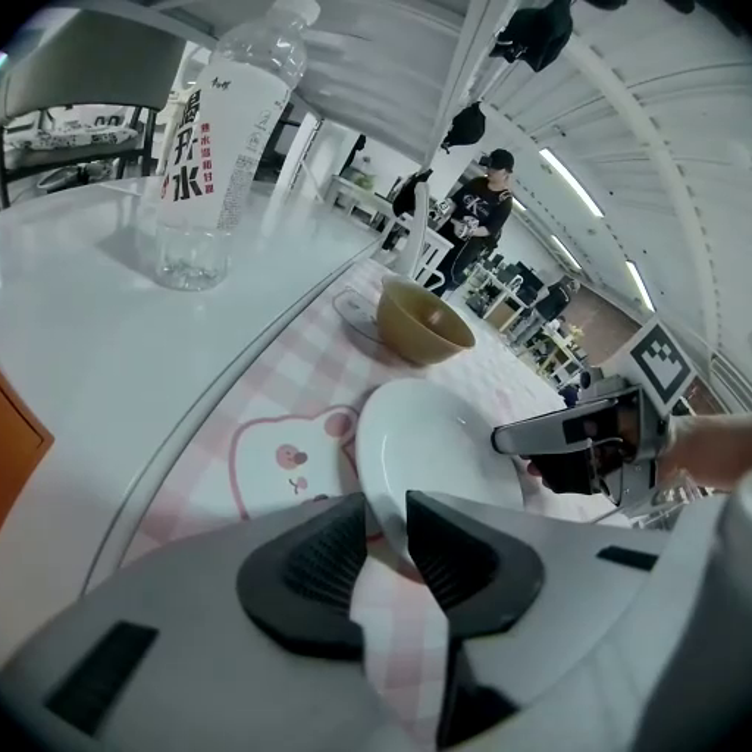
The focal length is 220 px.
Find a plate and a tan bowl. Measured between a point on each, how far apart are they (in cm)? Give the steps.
Plate: pixel (422, 436), depth ≈ 16.0 cm
Tan bowl: pixel (417, 325), depth ≈ 17.4 cm
Gap across the image ≈ 8.7 cm
Depth gap = 17.4 - 16.0 = 1.4 cm
Straight-line distance = √(gap across the image² + depth gap²) = √(8.7² + 1.4²) = 8.8 cm
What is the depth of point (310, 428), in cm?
11.9
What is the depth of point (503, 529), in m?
0.062
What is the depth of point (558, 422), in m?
0.141
